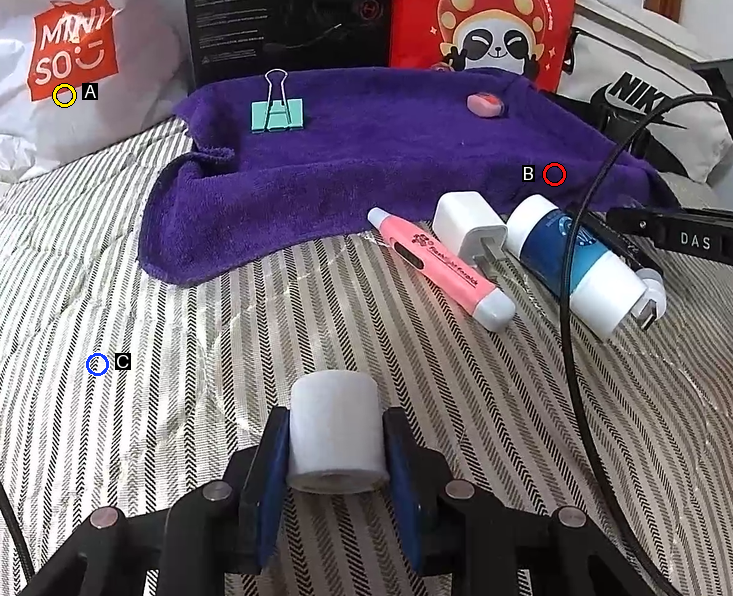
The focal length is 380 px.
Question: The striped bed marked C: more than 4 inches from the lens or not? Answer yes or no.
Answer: yes

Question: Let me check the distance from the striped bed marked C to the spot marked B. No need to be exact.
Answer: 10 inches

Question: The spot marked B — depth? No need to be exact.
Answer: 8 inches

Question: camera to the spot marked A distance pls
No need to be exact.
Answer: 8 inches

